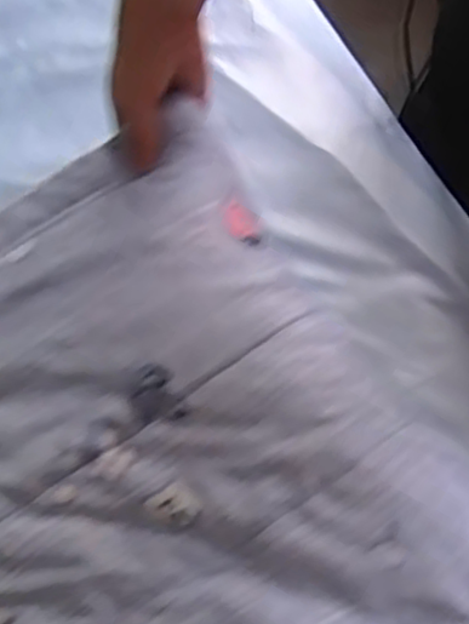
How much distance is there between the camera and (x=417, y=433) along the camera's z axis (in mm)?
507

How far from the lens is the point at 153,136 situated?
0.60 m

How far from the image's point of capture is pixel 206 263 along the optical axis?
1.765ft

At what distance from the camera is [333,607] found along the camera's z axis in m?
0.48

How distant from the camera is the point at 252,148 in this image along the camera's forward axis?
69.3 cm

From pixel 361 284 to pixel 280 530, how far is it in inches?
9.20

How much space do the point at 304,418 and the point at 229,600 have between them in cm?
12.6

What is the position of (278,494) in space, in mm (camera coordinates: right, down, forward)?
(28, 117, 494)

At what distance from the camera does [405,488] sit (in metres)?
0.48

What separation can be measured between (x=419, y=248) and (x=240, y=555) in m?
0.31

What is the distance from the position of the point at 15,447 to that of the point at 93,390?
0.209ft

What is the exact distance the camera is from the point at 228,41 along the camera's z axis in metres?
0.73

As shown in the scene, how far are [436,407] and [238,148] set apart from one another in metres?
0.27

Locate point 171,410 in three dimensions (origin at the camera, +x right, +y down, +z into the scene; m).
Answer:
(-0.040, 0.065, 0.515)

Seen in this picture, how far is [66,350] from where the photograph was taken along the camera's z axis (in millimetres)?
531

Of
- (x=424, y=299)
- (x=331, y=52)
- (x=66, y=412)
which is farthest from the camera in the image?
(x=331, y=52)

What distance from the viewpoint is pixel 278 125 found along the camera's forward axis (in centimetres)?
71.3

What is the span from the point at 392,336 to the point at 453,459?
150mm

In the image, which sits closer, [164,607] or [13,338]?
[164,607]

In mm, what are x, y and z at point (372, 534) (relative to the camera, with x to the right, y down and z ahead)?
(87, 140, 479)

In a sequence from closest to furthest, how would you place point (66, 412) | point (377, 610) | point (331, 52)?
1. point (377, 610)
2. point (66, 412)
3. point (331, 52)

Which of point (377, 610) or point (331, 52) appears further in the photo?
point (331, 52)

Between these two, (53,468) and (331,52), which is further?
(331,52)
